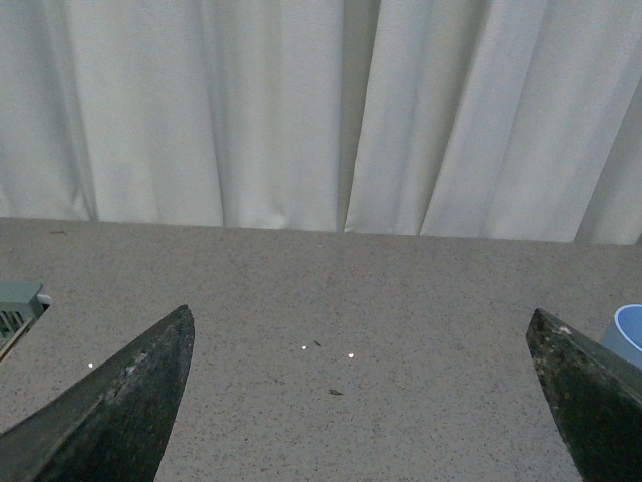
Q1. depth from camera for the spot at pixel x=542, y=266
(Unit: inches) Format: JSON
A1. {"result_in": 24.3}

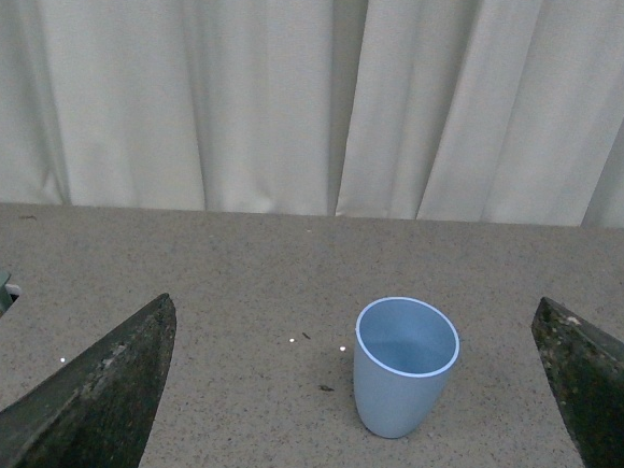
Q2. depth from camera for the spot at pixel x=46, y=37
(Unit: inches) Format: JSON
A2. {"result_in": 20.3}

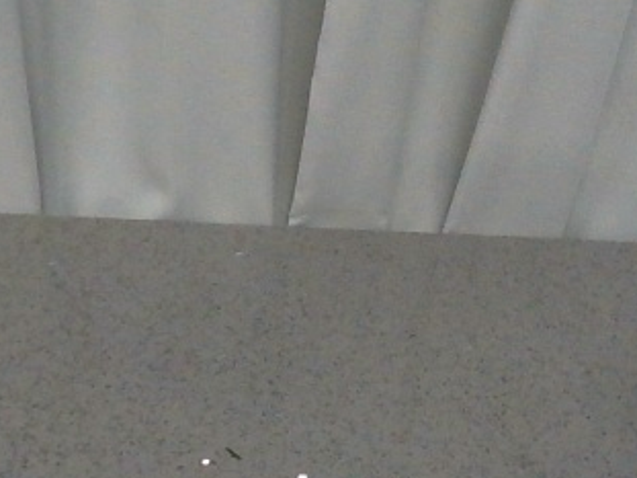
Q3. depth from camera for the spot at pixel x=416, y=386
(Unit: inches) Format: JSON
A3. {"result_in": 20.5}

